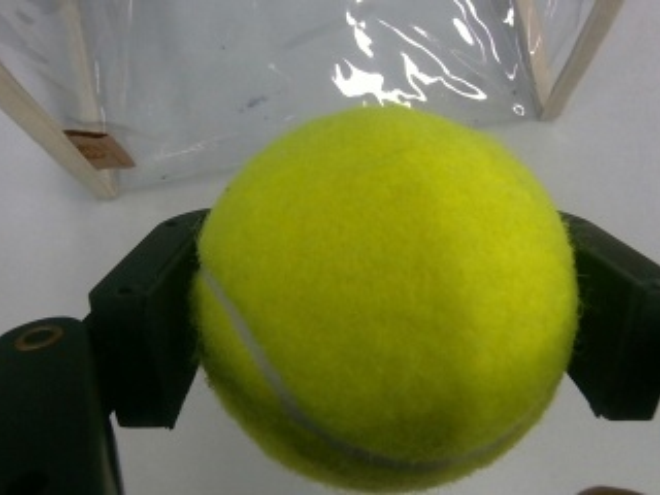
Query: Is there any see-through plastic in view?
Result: Yes, there is a shiny clear plastic sheet near the top of the photo.
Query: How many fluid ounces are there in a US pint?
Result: There are 16 US fluid ounces in a US pint.
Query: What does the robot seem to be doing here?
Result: Gripping a tennis ball
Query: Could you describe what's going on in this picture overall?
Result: A fuzzy yellow-green tennis ball with a pale curved seam is held between two black gripper jaws. Behind it is a pale surface, along with a shiny clear plastic sheet and some light wooden strips. A small brown tag or patch sits near the wood on the left.
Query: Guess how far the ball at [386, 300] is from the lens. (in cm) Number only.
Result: 6.5
